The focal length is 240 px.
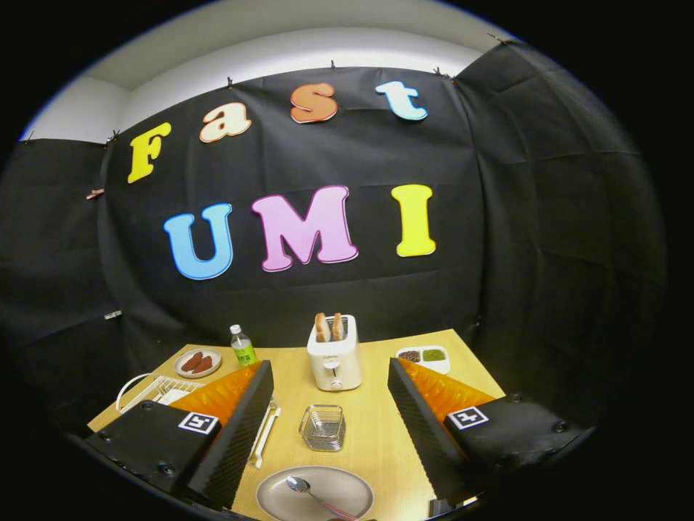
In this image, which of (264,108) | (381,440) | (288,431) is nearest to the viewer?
(381,440)

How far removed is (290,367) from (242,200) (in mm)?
679

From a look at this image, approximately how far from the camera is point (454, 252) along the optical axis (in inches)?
34.70

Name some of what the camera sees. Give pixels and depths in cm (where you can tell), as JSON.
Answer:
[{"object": "small bottle", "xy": [243, 347], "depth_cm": 56.3}, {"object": "round grey plate", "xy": [335, 487]}, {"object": "small clear wire basket", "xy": [323, 427]}, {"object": "white toaster", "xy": [333, 354], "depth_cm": 49.6}, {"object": "white dish rack", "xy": [155, 391], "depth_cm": 42.8}, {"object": "white two-part dish", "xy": [423, 356], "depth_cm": 61.4}]

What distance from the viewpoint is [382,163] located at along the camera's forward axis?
2.666 feet

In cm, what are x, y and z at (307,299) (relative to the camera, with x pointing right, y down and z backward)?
(-14.2, 16.0, -83.7)

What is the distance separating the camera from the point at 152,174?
0.707m

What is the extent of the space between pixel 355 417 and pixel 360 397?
7.3 centimetres

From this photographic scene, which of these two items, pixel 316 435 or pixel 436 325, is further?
pixel 436 325

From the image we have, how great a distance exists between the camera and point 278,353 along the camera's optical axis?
75.9 cm

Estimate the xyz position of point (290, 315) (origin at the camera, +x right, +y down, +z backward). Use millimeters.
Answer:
(-207, 235, -839)

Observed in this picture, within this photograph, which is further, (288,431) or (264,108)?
(264,108)

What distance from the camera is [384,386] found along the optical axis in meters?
0.528

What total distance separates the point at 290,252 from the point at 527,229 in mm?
917

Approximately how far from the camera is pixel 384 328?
2.906ft

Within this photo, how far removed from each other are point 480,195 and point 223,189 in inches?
40.55

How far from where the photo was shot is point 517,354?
2.499ft

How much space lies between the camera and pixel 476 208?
0.869 metres
